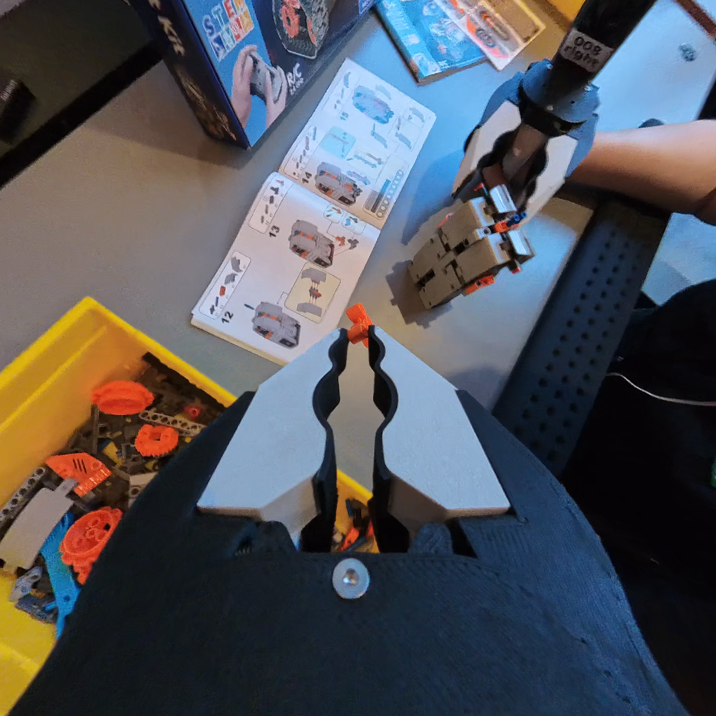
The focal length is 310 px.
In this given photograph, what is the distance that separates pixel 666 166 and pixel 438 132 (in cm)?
27.1

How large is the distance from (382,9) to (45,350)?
0.524 meters

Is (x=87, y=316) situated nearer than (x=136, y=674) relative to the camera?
No

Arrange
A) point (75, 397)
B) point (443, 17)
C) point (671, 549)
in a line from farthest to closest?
point (443, 17)
point (671, 549)
point (75, 397)

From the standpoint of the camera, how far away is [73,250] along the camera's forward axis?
0.283m

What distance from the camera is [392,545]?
271mm

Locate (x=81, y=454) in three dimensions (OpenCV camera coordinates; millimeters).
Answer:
(-218, 76, 249)

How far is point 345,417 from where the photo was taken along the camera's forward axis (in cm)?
31.5

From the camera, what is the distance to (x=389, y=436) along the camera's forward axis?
0.080 metres

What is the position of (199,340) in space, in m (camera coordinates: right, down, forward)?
(-0.149, -0.016, 0.295)

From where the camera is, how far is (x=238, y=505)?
65 mm

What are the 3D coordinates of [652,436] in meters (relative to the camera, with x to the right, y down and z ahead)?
(0.297, 0.079, 0.314)

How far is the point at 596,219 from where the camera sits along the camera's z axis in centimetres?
41.6

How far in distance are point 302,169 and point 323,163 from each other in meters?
0.024

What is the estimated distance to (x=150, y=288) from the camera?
11.51 inches

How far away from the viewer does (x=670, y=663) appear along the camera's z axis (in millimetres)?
211

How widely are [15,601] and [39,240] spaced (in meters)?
0.281

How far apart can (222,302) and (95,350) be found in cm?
11.2

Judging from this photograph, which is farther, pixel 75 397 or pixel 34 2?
pixel 34 2

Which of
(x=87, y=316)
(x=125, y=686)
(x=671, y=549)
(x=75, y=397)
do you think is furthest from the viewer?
(x=671, y=549)

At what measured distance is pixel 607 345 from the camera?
37.7 centimetres

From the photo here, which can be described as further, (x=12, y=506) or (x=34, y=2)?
(x=34, y=2)

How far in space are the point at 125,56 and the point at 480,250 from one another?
40.2 cm
